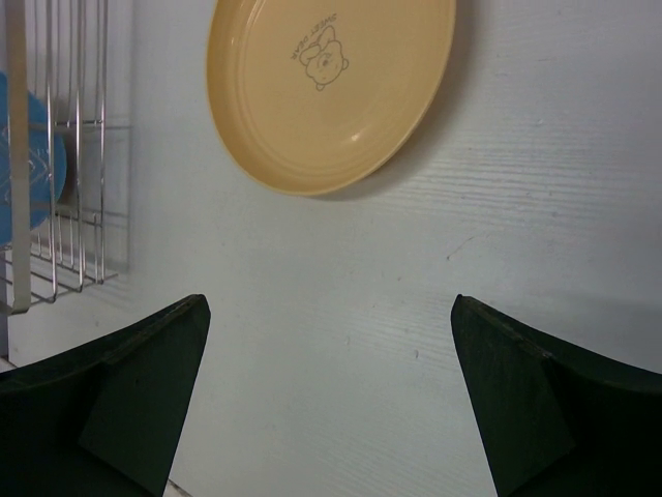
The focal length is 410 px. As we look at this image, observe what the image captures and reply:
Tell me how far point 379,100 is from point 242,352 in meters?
0.24

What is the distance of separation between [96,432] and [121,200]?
421 millimetres

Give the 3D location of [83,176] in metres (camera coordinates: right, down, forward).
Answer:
(-0.296, -0.085, 0.490)

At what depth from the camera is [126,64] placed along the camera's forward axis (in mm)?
425

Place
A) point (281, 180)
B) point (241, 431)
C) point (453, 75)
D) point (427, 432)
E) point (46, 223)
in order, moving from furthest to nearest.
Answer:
point (46, 223)
point (241, 431)
point (281, 180)
point (427, 432)
point (453, 75)

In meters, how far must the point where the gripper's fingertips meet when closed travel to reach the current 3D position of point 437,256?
0.13

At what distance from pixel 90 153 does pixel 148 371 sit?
0.46 meters

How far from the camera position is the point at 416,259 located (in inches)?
10.31

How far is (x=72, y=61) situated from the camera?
479mm

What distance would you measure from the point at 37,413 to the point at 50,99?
0.56m

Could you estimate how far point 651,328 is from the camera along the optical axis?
0.20 meters

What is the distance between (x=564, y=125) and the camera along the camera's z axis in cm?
21.1

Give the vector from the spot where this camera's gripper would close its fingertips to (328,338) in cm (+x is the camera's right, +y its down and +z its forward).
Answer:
(0.1, 4.7, 15.6)

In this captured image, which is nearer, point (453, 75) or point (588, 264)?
point (588, 264)

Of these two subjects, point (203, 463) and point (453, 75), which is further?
point (203, 463)

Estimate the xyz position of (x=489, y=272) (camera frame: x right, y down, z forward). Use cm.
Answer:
(9.5, 1.5, 23.7)

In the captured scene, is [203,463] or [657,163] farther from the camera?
[203,463]

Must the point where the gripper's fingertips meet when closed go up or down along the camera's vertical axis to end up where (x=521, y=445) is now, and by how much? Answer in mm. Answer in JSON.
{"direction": "down", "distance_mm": 26}

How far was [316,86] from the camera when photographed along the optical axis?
0.29m

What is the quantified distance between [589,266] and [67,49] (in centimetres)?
58.0

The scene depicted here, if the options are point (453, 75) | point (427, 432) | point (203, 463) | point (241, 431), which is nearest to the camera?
point (453, 75)

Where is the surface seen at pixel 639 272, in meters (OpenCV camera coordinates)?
(0.153, 0.013, 0.197)

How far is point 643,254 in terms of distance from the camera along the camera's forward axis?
196mm

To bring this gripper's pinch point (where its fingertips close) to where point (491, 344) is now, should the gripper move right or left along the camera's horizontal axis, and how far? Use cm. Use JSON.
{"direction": "right", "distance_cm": 4.5}

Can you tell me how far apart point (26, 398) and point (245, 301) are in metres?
0.29

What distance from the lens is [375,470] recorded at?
290 mm

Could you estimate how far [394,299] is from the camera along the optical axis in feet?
0.89
